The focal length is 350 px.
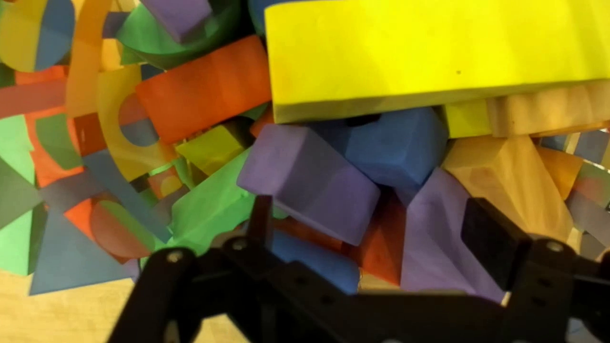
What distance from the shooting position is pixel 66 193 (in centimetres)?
16.2

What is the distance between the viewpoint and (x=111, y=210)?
0.579 ft

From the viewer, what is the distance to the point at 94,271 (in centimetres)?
15.2

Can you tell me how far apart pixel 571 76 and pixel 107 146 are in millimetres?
218

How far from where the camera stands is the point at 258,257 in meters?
0.107

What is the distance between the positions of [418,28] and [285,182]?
8.5 cm

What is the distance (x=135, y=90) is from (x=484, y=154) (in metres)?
0.191

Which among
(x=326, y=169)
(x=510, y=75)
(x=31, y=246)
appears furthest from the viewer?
(x=31, y=246)

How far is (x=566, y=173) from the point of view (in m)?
0.205

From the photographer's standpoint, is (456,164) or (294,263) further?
(456,164)

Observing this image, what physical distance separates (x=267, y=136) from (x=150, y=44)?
0.078 m

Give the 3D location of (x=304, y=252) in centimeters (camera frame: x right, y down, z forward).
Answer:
(-0.1, 5.0, 21.6)

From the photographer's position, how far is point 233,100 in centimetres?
20.1

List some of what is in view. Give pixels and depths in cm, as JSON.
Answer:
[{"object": "purple block", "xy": [317, 185], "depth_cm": 17.5}, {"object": "blue block", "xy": [400, 147], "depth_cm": 17.1}, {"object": "long yellow block", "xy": [429, 52], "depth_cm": 13.3}]

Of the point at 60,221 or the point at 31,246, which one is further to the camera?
the point at 31,246

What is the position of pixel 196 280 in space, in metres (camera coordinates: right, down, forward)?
(-0.033, 0.033, 0.105)

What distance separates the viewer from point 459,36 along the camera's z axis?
13.2cm

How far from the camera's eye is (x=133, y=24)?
180mm
